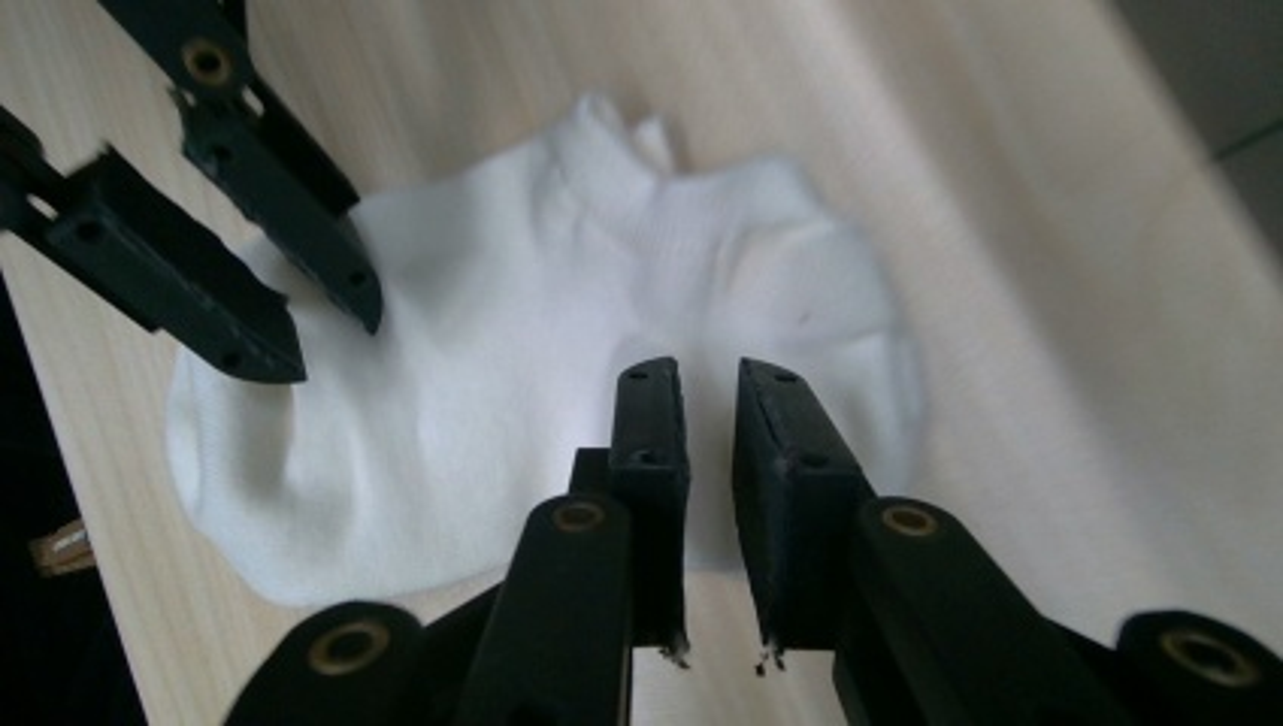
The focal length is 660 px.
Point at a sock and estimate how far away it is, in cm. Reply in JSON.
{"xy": [531, 349], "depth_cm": 13.1}
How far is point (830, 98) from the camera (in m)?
0.140
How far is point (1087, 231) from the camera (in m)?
0.132
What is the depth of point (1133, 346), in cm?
13.0
